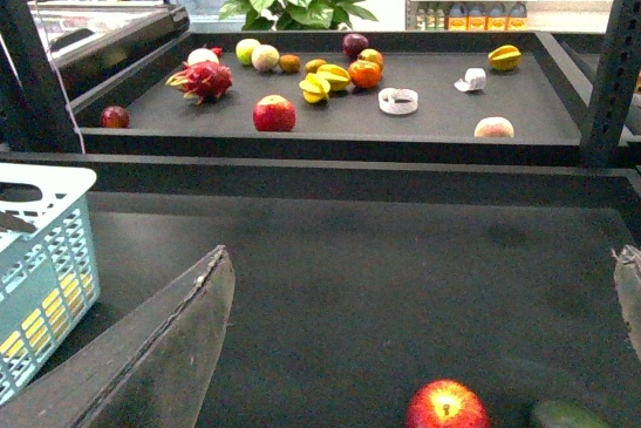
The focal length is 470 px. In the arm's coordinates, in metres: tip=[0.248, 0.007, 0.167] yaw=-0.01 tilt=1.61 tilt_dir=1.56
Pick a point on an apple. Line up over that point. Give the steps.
Apple: pixel (448, 407)
Spot straight below the gripper: below the image
Error right in the image ≈ 0.051 m
Error up in the image ≈ 0.198 m
Image right, in the arm's axes = (cos(yaw), sin(yaw)) = (cos(-0.01), sin(-0.01)) = (1.000, -0.010)
Image up, in the arm's axes = (-sin(yaw), cos(yaw)) = (0.010, 1.000)
Move = error right · image right + error up · image up = 0.051 · (1.000, -0.010) + 0.198 · (0.010, 1.000) = (0.053, 0.197) m
Target = tip + move = (0.248, 0.007) + (0.053, 0.197) = (0.301, 0.204) m
Length of the move = √(0.053² + 0.197²) = 0.204 m
Lined up to begin with (within 0.02 m)? 0.204 ≥ 0.02, so no
